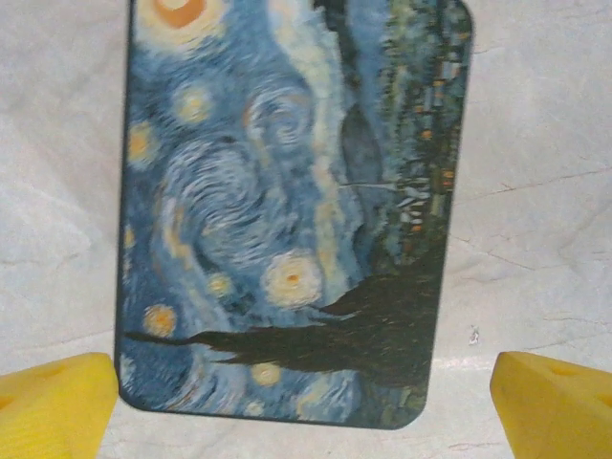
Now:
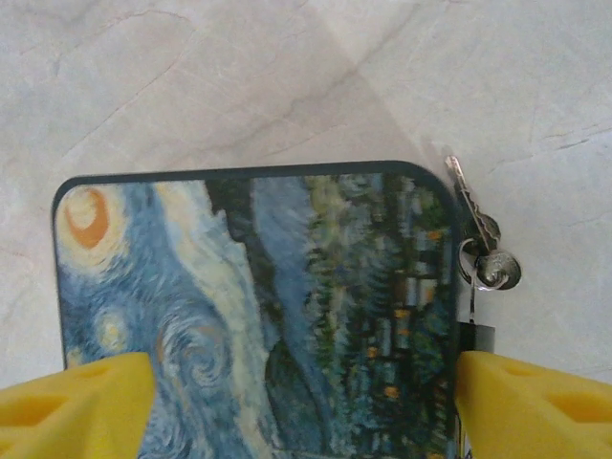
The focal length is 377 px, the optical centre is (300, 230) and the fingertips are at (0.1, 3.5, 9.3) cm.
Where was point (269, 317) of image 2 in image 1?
[349, 86]
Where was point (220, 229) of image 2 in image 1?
[318, 20]
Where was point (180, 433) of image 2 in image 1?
[255, 187]
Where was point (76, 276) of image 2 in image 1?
[156, 53]
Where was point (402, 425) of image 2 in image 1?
[431, 155]
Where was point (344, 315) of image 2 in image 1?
[403, 84]
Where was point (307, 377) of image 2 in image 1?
[373, 128]
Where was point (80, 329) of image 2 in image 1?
[154, 103]
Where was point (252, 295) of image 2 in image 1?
[339, 70]
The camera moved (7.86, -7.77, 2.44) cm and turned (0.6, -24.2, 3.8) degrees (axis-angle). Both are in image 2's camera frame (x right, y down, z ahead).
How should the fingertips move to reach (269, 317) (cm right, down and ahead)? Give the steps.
In image 1: (349, 86)
Lens distortion: small
Without the rotation = (349, 86) rotated by (-0.6, 24.2, -3.8) degrees = (519, 59)
Parallax in y = 59 - 317 = -258 px
Pixels from centre = 59 - 230 = -171 px
Depth = (focal length × move down - pixels from centre × move ahead) / parallax = (377 × (-7.77) - (-171) × 2.44) / (-258) = (-2929.29 - (-417.24)) / (-258) = -2512.05 / (-258) = 9.7 cm
Right of the camera = (x - centre x) × depth / focal length = (269 - 300) × 9.7 / 377 = -0.8 cm
Down from the camera = (y - centre y) × depth / focal length = (317 - 230) × 9.7 / 377 = 2.2 cm
From the fingertips = (right, down, depth) - fingertips = (-0.8, 2.2, 9.7) - (0.1, 3.5, 9.3) = (-0.9, -1.3, 0.4) cm
Between the fingers? maybe
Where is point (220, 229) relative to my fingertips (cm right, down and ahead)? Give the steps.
In image 1: (318, 20)
Lens distortion: small
Without the rotation = (318, 20) rotated by (-0.6, 24.2, -3.8) degrees = (474, -4)
Parallax in x = 474 - 220 = 254 px
Pixels from centre = 474 - 300 = 174 px
Depth = (focal length × move right - pixels from centre × move ahead) / parallax = (377 × 7.86 - 174 × 2.44) / 254 = (2963.22 - 424.56) / 254 = 2538.66 / 254 = 10.0 cm
Right of the camera = (x - centre x) × depth / focal length = (220 - 300) × 10.0 / 377 = -2.1 cm
Down from the camera = (y - centre y) × depth / focal length = (229 - 230) × 10.0 / 377 = 0.0 cm
From the fingertips = (right, down, depth) - fingertips = (-2.1, 0.0, 10.0) - (0.1, 3.5, 9.3) = (-2.2, -3.5, 0.7) cm
Between the fingers? no
